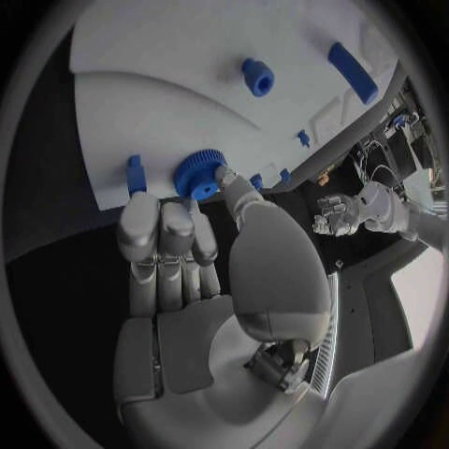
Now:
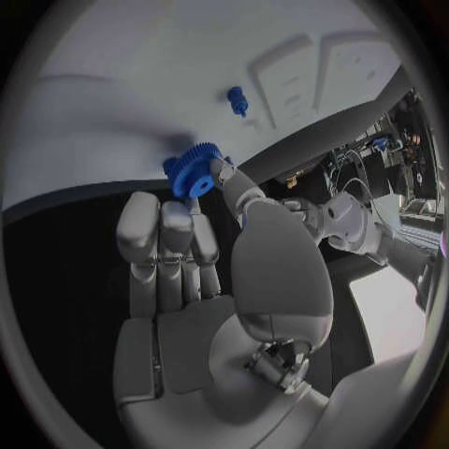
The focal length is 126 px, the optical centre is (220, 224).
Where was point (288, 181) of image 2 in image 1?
[320, 179]
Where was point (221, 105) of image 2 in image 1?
[293, 139]
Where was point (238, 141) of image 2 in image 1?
[294, 157]
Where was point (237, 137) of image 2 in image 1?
[294, 155]
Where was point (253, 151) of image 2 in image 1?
[301, 161]
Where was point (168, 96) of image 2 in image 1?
[274, 139]
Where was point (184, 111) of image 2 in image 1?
[276, 145]
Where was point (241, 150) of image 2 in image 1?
[294, 162]
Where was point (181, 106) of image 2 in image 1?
[276, 143]
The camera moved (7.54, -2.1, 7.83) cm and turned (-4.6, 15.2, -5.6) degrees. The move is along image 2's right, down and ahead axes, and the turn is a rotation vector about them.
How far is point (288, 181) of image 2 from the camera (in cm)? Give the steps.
Same point in image 1: (320, 179)
Lens distortion: too large to triangulate
Depth by eye ≈ 188.2 cm
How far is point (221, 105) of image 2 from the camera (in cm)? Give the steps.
Same point in image 1: (293, 139)
Lens distortion: too large to triangulate
Depth by eye ≈ 9.4 cm
